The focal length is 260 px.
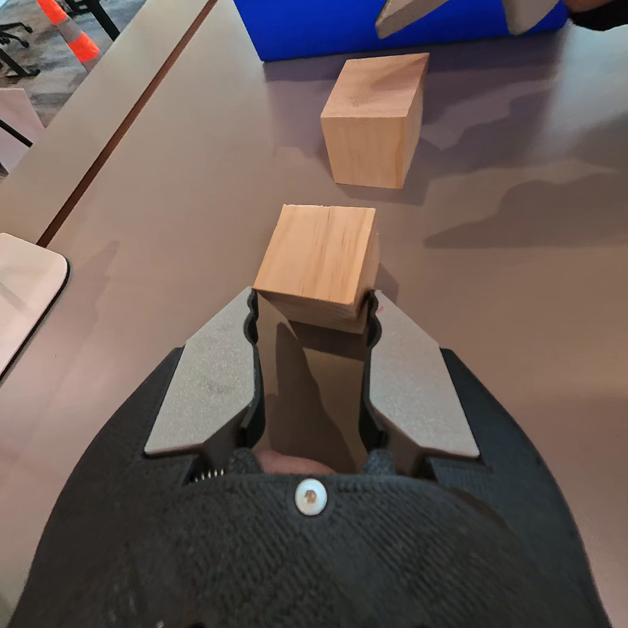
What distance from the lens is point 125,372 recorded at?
0.635 feet

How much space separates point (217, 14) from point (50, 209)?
33.2 centimetres

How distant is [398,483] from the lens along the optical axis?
5.2 cm

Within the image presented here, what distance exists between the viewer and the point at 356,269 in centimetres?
11.7

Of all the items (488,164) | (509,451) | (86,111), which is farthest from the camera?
(86,111)

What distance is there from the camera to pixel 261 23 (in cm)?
24.8

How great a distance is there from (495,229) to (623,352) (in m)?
0.085

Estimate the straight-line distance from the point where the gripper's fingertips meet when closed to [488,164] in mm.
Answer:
145

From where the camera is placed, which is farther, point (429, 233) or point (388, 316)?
point (429, 233)

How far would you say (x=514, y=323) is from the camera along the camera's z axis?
139 millimetres

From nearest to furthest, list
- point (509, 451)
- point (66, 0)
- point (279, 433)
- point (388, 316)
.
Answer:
point (509, 451) < point (388, 316) < point (279, 433) < point (66, 0)

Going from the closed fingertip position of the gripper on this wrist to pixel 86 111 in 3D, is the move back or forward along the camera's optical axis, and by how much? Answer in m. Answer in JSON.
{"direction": "forward", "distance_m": 0.203}

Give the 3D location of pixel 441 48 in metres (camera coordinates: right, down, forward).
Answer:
(0.107, -0.223, 0.221)

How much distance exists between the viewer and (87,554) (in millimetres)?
46

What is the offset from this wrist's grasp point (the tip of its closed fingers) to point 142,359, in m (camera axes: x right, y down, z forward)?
(-0.126, 0.048, 0.041)

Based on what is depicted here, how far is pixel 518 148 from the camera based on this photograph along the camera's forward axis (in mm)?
172

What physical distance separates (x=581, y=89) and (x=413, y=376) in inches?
9.51

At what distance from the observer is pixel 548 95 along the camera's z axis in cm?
17.9

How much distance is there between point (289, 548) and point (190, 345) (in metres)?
0.068

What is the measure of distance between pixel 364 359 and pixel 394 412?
83mm

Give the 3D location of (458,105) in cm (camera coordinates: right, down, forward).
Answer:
(10.8, -15.5, 19.6)

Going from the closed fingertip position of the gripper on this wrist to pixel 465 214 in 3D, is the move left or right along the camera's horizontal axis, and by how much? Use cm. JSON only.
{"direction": "right", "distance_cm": 9.6}

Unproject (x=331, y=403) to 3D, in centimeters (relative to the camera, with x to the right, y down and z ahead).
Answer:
(1.0, 5.1, 14.9)

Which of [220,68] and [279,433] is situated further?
[220,68]

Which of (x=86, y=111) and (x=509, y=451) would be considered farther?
(x=86, y=111)

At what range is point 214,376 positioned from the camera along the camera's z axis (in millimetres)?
80

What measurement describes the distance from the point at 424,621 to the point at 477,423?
4.3cm
